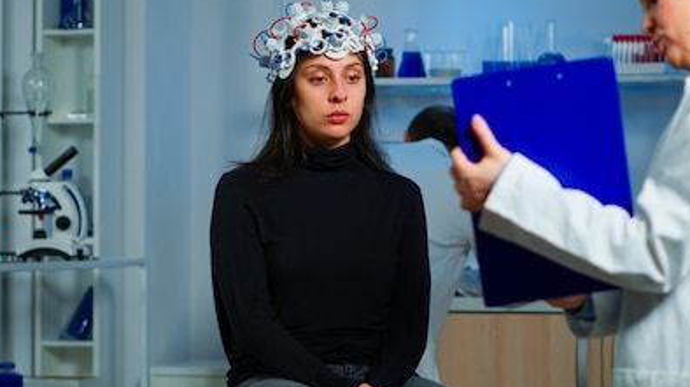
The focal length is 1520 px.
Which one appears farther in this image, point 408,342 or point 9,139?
point 9,139

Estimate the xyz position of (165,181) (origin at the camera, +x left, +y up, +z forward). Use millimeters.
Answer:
(579, 40, 4926)

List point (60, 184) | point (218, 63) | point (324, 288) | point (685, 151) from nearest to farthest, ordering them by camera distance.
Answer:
point (685, 151) → point (324, 288) → point (60, 184) → point (218, 63)

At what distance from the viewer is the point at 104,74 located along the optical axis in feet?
15.3

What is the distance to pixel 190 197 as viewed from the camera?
16.8 feet

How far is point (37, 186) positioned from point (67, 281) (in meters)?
0.46

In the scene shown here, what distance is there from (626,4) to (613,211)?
317cm

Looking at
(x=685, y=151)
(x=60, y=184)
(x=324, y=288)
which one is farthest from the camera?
(x=60, y=184)

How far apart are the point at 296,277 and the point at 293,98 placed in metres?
0.36

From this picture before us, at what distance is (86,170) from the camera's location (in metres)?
4.73

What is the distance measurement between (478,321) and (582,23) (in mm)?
1069

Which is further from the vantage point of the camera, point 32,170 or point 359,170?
point 32,170

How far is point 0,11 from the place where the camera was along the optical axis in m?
4.82

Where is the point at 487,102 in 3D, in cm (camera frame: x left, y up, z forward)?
(-18, 12, 194)

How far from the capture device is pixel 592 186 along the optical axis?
76.4 inches

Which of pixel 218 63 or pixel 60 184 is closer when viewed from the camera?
pixel 60 184

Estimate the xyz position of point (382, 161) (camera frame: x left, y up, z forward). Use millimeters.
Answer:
(-73, 61, 2962)

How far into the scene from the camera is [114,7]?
4758mm

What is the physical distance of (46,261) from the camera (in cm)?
420

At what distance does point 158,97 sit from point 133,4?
307 millimetres

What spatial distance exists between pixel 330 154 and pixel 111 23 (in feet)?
6.61

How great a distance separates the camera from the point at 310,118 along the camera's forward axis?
2.89m

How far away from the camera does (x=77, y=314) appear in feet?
15.3
